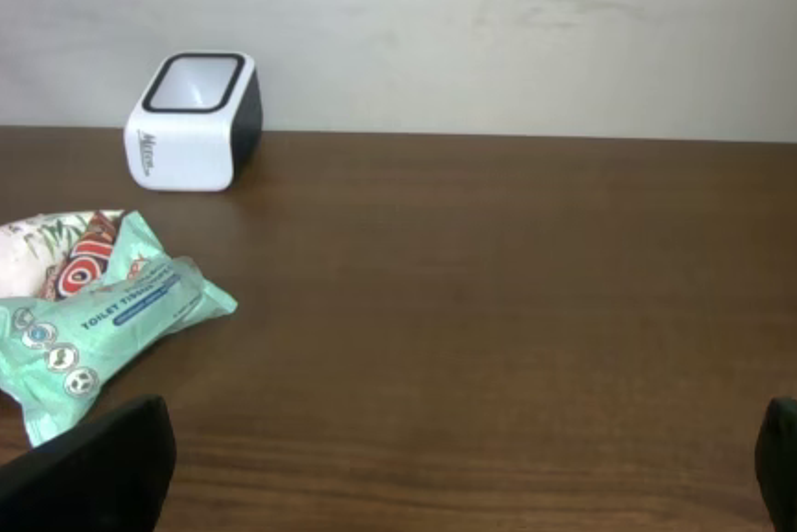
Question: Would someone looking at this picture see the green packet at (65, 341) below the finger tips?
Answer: Nope

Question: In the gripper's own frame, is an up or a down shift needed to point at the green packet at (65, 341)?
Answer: Down

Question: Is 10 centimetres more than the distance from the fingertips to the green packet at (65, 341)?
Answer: Nope

